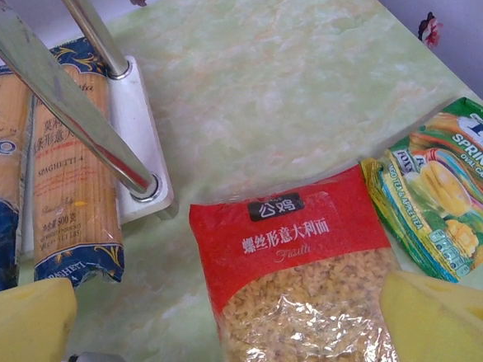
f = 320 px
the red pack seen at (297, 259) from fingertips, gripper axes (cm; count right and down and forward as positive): [6, 11, 14]
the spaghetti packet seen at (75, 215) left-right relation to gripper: left
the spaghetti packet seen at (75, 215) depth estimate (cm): 26
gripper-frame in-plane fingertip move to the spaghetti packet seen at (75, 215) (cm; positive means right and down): [-12, 7]
